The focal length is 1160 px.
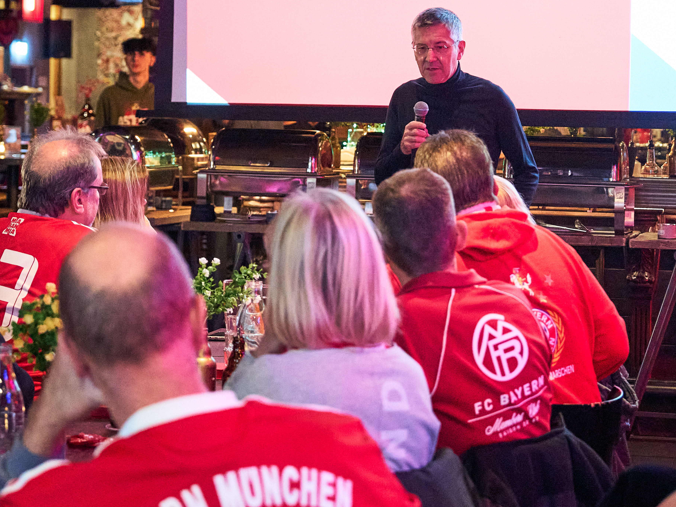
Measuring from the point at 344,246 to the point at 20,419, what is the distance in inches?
26.6

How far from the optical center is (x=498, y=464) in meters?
2.16

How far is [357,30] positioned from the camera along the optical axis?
5.50 metres

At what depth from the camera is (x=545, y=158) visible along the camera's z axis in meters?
5.27

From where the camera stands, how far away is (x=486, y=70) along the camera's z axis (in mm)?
5389

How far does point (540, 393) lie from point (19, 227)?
1518mm

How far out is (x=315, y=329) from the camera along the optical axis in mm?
1818

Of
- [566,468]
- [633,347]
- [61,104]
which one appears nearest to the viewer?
[566,468]

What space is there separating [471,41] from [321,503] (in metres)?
4.29

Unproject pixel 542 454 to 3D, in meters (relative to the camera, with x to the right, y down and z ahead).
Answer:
(0.38, 0.38, 2.19)

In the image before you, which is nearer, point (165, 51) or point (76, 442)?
point (76, 442)

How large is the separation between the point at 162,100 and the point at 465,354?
3.85m

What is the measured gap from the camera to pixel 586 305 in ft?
9.77

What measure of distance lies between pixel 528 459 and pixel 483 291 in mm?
338

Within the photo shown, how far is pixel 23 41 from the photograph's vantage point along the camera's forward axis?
16.5 m

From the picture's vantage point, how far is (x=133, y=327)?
1380 millimetres

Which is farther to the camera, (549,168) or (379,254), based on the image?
(549,168)

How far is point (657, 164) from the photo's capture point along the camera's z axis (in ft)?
18.1

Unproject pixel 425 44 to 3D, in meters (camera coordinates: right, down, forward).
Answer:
(0.33, -0.80, 4.41)

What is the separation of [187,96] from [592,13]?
200 cm

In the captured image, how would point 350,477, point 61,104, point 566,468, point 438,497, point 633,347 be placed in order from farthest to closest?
point 61,104 → point 633,347 → point 566,468 → point 438,497 → point 350,477

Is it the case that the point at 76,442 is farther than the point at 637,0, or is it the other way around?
the point at 637,0

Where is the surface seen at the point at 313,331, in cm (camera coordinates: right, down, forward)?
(-4, 12, 182)
